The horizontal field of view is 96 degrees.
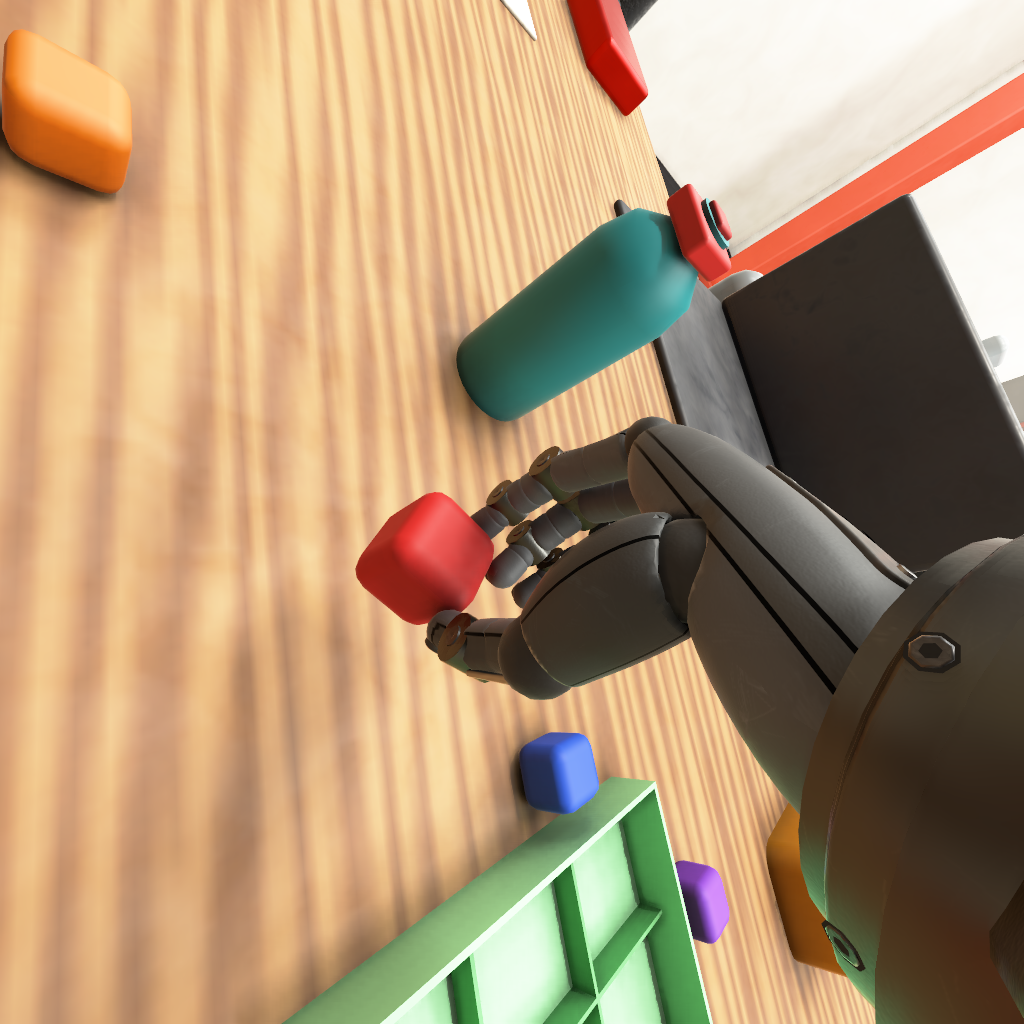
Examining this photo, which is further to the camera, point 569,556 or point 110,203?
point 110,203

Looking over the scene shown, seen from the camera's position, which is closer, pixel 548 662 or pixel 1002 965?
pixel 1002 965

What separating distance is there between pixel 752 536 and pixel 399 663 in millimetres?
194

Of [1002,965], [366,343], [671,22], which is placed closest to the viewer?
[1002,965]

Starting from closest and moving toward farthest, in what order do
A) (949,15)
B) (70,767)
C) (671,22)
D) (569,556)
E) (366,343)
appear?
(569,556) < (70,767) < (366,343) < (671,22) < (949,15)

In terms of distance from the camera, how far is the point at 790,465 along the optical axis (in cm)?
84.9

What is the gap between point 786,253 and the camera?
4026 mm

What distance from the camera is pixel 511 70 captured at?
54.8 centimetres

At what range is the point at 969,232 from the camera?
13.288ft

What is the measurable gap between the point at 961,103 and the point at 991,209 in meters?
1.060

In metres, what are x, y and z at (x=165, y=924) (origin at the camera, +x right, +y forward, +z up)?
(-0.108, 0.143, -0.129)

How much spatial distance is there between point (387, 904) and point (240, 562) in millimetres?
154

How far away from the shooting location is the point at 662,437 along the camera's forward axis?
0.340 ft

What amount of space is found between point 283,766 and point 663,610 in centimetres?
17.3

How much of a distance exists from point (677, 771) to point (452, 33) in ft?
2.378

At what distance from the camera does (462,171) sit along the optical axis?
1.315 feet

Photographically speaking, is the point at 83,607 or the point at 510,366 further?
the point at 510,366

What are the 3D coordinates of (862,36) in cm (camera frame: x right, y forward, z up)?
(261.9, 343.8, 355.3)

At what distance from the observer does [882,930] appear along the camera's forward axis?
0.037 meters

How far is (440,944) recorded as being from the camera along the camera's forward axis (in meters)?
0.180

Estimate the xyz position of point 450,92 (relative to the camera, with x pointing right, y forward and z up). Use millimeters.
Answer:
(-57, 426, 389)

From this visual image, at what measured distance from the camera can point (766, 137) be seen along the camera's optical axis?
13.445ft

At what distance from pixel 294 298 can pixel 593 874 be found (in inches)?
14.40
